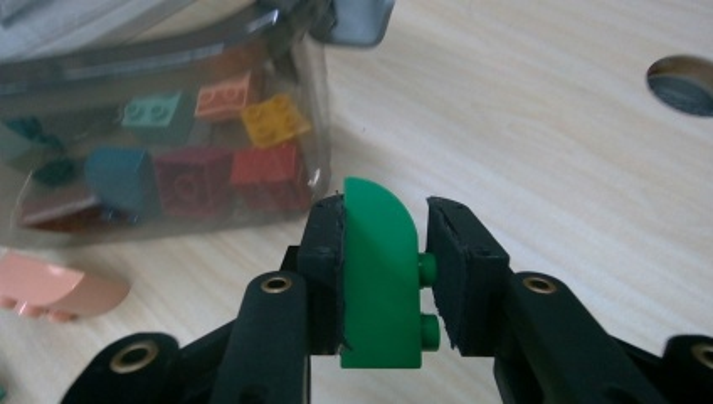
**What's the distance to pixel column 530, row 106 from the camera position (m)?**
0.22m

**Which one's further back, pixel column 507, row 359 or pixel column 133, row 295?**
pixel column 133, row 295

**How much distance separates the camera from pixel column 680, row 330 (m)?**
0.16m

